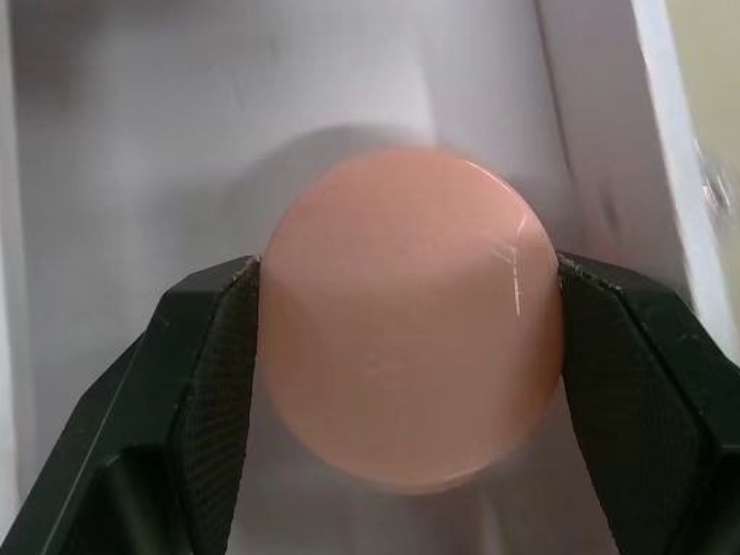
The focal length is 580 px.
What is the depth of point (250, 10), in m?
0.116
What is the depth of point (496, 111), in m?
0.114
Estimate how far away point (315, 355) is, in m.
0.088
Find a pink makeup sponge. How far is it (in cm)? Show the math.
Location: (409, 319)
Opposite edges: (410, 148), (410, 488)
Span in pixels = 488 − 148 = 340 px
Real span ≈ 5.1 cm
Depth = focal length × real span ÷ span in pixels = 580 × 5.1 ÷ 340 = 8.7 cm
